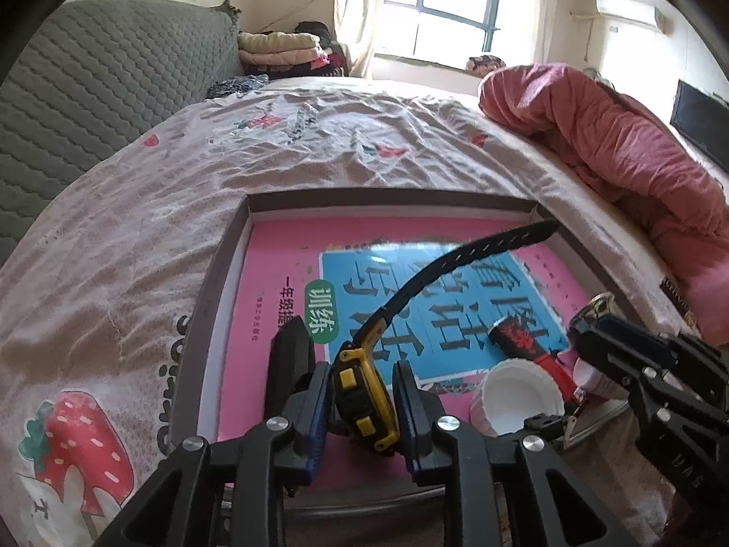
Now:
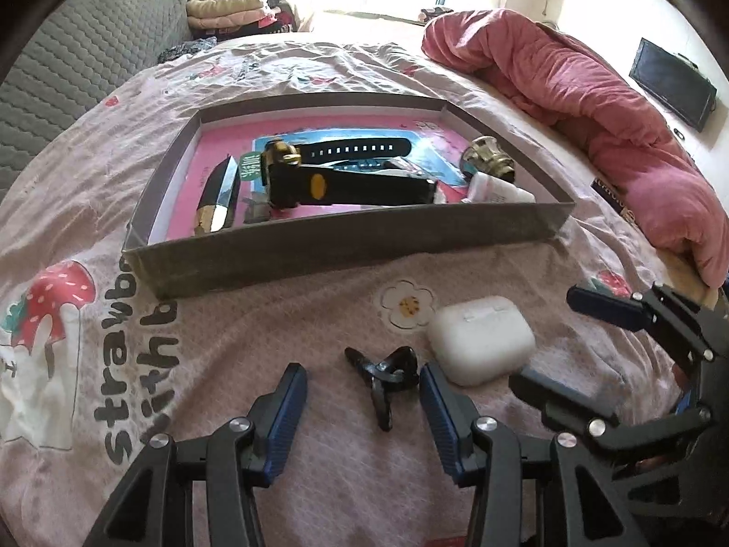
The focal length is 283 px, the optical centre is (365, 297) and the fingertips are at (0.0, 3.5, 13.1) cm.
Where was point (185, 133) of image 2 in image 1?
[231, 235]
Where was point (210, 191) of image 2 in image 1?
[280, 380]
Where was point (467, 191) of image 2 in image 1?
[574, 367]
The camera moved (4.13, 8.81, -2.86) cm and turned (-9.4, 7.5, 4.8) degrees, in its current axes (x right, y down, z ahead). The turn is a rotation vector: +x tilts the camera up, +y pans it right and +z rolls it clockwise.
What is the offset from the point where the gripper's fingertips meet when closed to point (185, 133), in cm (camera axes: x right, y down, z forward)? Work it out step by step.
Same point in image 1: (231, 235)
Lens distortion: too large to triangulate
Depth ~ 18.5 cm
Right of the camera ~ -16.3 cm
Down from the camera ~ -14.8 cm
Offset = (right, down, depth) - fingertips = (-16.3, -14.8, 18.5) - (0.0, 3.5, 13.1) = (-16.3, -18.3, 5.4) cm
Would the fingertips close on that exact spot? no
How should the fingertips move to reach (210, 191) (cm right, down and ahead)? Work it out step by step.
Same point in image 1: (280, 380)
Lens distortion: too large to triangulate
Depth ~ 13.9 cm
Right of the camera ~ -9.0 cm
Down from the camera ~ -6.2 cm
Offset = (right, down, depth) - fingertips = (-9.0, -6.2, 13.9) - (0.0, 3.5, 13.1) = (-9.0, -9.7, 0.8) cm
Would the fingertips close on that exact spot? no
